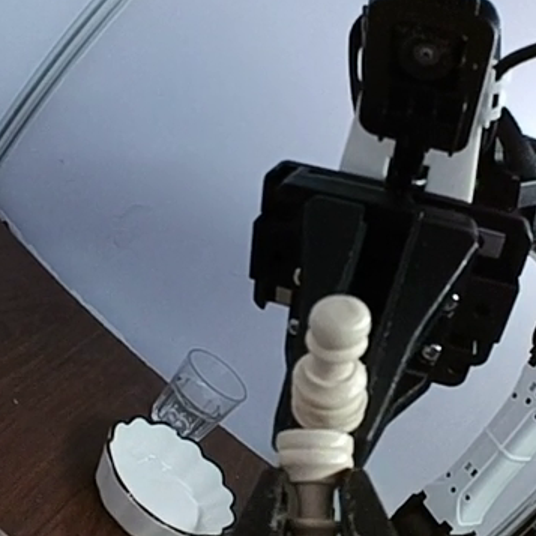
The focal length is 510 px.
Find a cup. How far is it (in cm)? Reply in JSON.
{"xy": [203, 391], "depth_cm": 51.6}
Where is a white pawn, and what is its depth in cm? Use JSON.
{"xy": [331, 398], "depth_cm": 9.3}
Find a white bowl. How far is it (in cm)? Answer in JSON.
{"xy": [167, 496], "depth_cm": 42.4}
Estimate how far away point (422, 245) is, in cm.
15.3
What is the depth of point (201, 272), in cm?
68.9
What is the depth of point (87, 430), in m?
0.433
